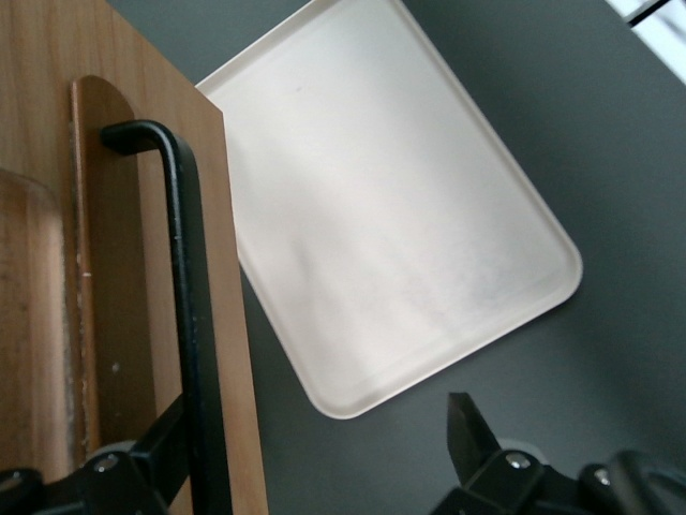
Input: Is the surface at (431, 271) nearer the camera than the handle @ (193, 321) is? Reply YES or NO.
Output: NO
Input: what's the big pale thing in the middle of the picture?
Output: it's a flat white tray with rounded corners and a raised rim.
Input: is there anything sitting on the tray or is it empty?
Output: the tray is empty.
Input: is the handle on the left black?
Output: yes, it's black.
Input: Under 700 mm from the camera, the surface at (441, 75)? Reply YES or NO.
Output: YES
